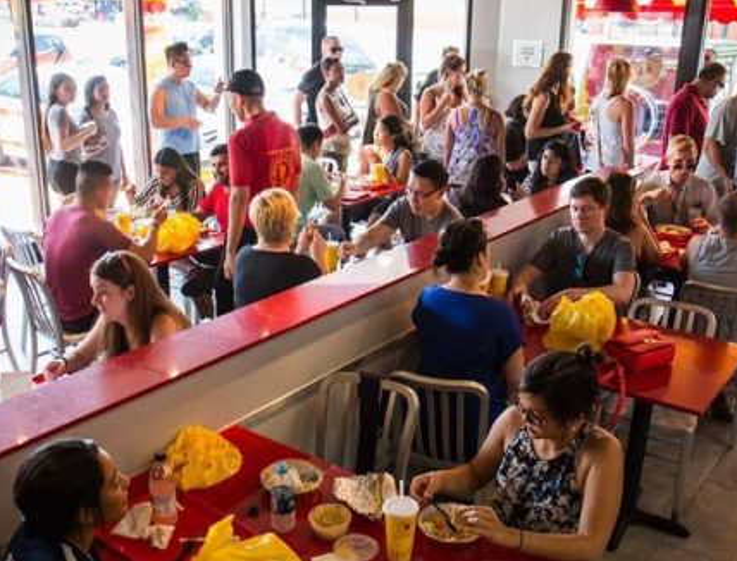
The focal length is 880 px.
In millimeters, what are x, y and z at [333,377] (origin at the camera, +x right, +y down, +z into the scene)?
(-136, 375, 3370)

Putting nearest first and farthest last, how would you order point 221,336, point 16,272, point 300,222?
point 221,336 < point 16,272 < point 300,222

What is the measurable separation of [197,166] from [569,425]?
6002mm

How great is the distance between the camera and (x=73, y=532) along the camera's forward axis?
1.98m

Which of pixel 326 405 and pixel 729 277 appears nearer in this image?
pixel 326 405

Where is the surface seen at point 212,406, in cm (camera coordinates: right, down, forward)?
(-55, 44, 305)

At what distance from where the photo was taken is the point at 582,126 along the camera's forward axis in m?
9.14

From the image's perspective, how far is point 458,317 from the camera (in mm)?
3456

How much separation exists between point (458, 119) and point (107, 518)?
539 cm

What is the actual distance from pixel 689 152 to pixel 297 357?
3.58m

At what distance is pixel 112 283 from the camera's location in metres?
3.28

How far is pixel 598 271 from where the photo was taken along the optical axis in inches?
175

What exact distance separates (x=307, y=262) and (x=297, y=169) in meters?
1.47

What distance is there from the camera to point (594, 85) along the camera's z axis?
9.79m

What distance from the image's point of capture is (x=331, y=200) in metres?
6.03

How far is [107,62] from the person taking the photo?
8.51 metres

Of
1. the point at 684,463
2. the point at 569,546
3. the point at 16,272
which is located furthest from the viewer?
the point at 16,272

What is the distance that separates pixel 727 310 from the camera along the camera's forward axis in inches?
182

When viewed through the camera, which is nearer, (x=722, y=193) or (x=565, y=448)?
(x=565, y=448)

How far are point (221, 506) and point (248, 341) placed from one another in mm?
691

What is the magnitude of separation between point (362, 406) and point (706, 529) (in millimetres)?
1879

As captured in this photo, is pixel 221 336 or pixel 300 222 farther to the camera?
pixel 300 222

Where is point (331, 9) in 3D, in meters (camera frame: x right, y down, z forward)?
(-0.40, -2.91, 9.57)
